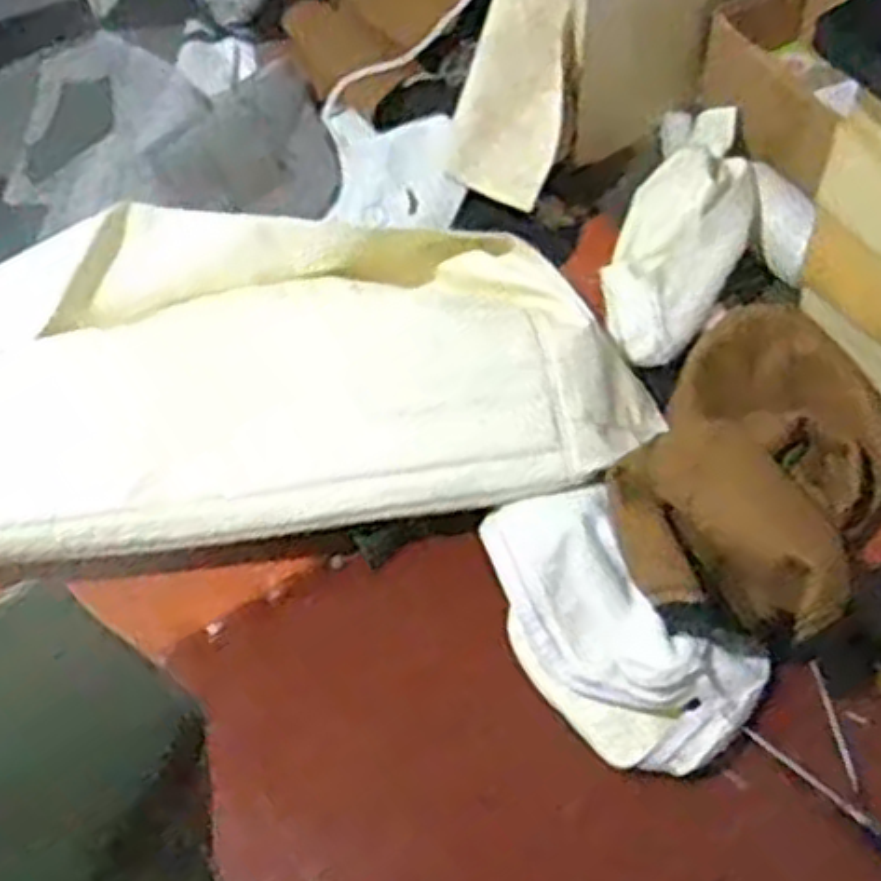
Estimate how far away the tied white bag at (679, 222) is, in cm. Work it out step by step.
Edges: (737, 113), (627, 360)
Physical size ~ 26.3 cm
Size in the image = sqrt((737 - 627)**2 + (360 - 113)**2) = 270 px
Focal length ~ 1170 px
Distance = focal length * physical size / size in the image = 1170 * 26.3 / 270 = 114.0 cm
